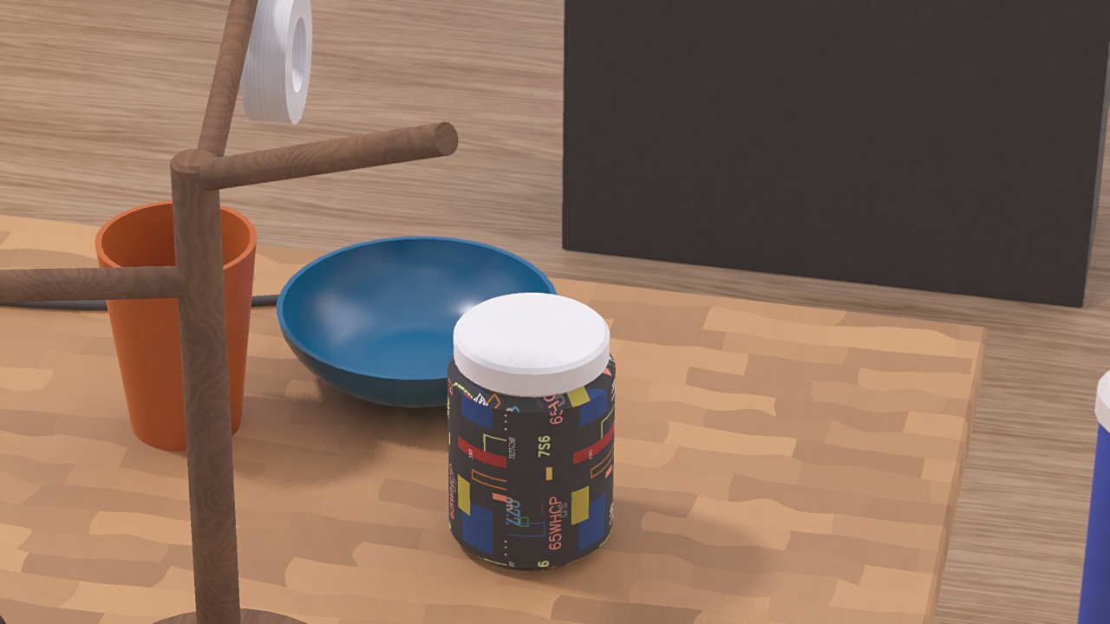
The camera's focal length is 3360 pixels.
[request] Would you say the bowl at (395,312) or the jar at (531,432) is farther from the camera?
[reply] the bowl
[request] The spot at (578,246) is how far from the camera?
[reply] 3.41 meters
[request] Let me know the depth of the spot at (140,359).
[reply] 1.60 meters
[request] How far is it from the spot at (578,246) over to the jar at (531,432)?
[reply] 1.92 meters
